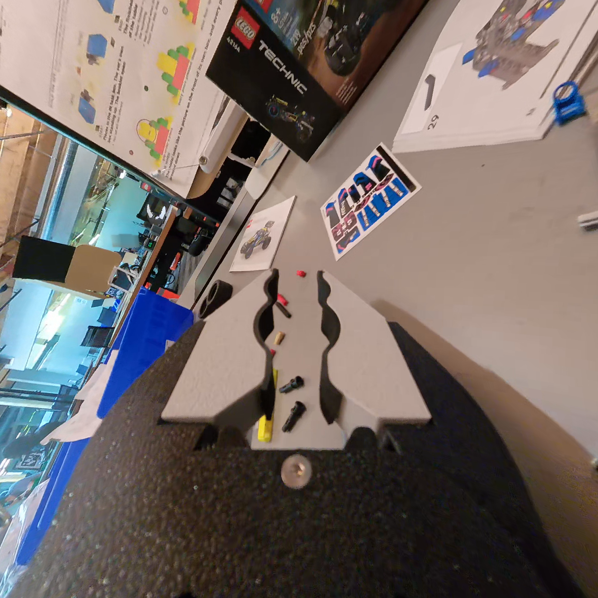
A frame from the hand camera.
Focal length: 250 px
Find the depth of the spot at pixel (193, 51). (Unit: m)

about 0.319 m

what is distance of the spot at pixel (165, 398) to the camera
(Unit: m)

about 0.068 m

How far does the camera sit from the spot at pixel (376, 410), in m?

about 0.065 m

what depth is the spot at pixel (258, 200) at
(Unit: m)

about 0.452 m

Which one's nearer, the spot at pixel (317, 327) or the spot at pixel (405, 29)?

the spot at pixel (317, 327)

